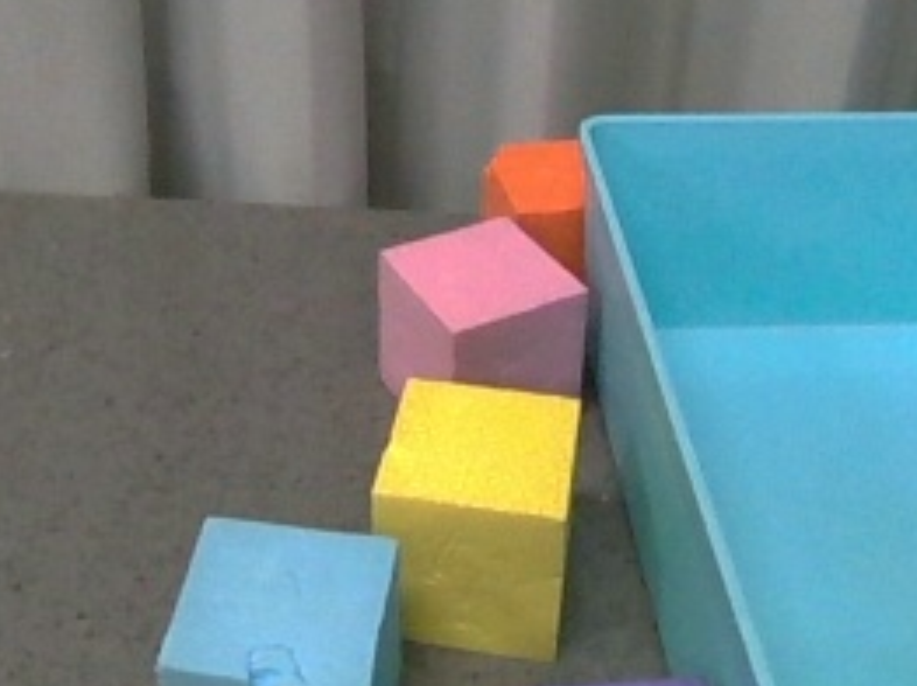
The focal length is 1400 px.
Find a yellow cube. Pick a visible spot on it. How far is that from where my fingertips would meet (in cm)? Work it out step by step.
Where the fingertips would meet: pixel (468, 529), depth ≈ 10.0 cm
Yellow cube: pixel (477, 463), depth ≈ 43.5 cm
Ahead = object depth - fingertip depth = 43.5 - 10.0 = 33.5 cm
Right of the fingertips ≈ 2.9 cm
Down from the fingertips ≈ 5.4 cm
Straight-line distance = √(ahead² + right² + down²) = √(33.5² + 2.9² + 5.4²) = 34.1 cm
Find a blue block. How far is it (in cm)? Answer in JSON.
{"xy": [281, 645], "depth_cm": 38.3}
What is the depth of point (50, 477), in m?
0.525
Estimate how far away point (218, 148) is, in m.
0.718
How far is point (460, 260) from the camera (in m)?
0.535
